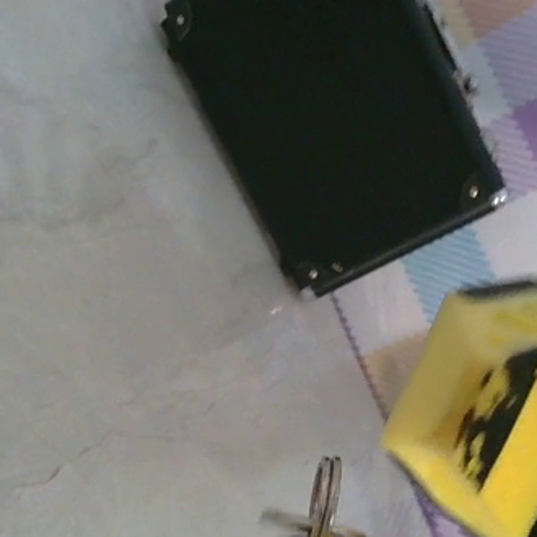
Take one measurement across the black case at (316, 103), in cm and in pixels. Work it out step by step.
Physical span ≈ 20.9 cm
Opposite edges: (225, 150), (443, 40)
Span in the image = sqrt((443 - 225)^2 + (150 - 40)^2) = 244 px
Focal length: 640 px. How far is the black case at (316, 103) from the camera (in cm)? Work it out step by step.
Distance from the camera = focal length * physical span / span in the image = 640 * 20.9 / 244 = 54.8 cm
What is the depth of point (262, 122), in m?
0.566
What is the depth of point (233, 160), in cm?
58.6
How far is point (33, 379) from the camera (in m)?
0.295
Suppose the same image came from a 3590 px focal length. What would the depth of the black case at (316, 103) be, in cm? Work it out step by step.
Distance from the camera = focal length * physical span / span in the image = 3590 * 20.9 / 244 = 307.5 cm
